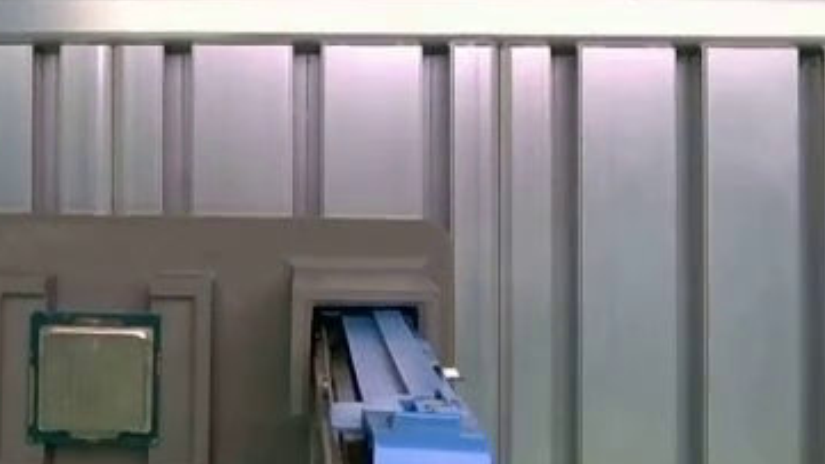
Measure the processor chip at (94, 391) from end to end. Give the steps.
True size: about 3.6 cm
Edge pixels: (94, 314), (94, 442)
Apparent size = 442 - 314 = 128 px
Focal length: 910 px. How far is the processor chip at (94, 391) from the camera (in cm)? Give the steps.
Distance from the camera = focal length * true size / apparent size = 910 * 3.6 / 128 = 25.6 cm
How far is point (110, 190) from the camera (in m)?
0.271
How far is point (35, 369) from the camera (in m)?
0.253
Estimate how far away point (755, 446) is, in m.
0.278
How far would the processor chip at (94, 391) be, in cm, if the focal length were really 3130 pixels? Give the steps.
Distance from the camera = focal length * true size / apparent size = 3130 * 3.6 / 128 = 88.0 cm
